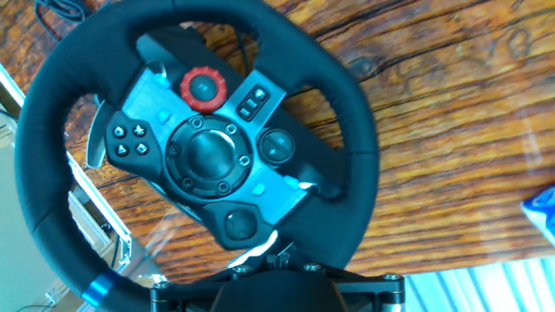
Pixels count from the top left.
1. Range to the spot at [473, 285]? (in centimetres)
50.4 cm
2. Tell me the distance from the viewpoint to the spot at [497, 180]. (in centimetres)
42.0 cm
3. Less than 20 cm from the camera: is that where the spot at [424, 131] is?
no
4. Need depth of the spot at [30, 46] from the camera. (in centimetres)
55.0 cm
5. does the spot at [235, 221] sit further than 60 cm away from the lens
no
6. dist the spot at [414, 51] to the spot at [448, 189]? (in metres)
0.164 m
